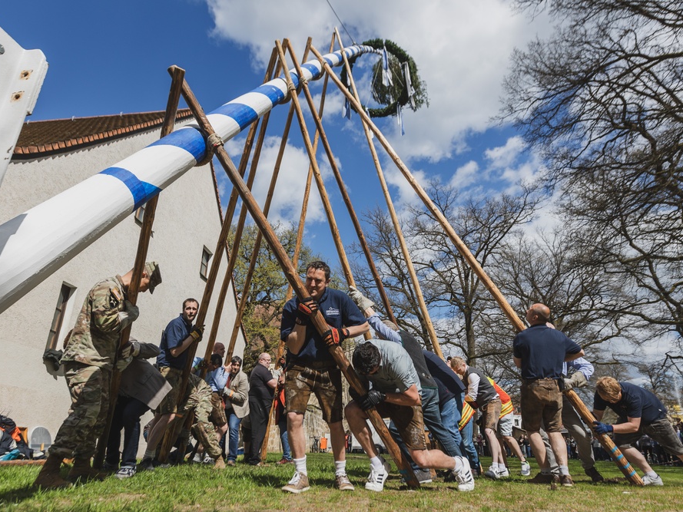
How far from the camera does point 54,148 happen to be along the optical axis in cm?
873

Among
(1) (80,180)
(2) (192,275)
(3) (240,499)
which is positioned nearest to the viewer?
(3) (240,499)

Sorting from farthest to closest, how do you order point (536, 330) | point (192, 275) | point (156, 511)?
1. point (192, 275)
2. point (536, 330)
3. point (156, 511)

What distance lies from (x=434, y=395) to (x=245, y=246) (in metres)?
20.8

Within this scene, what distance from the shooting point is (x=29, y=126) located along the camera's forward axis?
36.4 feet

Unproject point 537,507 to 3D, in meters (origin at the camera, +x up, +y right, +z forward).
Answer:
(-1.77, 1.38, 3.18)

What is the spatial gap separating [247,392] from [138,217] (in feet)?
21.0

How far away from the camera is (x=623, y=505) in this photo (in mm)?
3354

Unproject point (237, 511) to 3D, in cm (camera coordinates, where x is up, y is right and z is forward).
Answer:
(-156, -64, 281)

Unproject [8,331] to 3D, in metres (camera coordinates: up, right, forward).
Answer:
(-1.27, -5.54, 7.78)

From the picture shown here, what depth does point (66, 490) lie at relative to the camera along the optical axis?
3177mm

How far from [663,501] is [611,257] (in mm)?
8157

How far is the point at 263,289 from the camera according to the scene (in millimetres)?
23826

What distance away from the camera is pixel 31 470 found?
13.8ft

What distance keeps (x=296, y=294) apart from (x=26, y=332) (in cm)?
672

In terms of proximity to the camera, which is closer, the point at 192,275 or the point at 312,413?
the point at 192,275

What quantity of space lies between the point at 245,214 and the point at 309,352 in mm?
3585

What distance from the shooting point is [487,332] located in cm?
1871

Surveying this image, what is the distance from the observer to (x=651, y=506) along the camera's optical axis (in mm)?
3300

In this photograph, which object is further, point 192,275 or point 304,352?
point 192,275

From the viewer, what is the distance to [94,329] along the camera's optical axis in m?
3.70

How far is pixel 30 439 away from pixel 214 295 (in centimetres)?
840
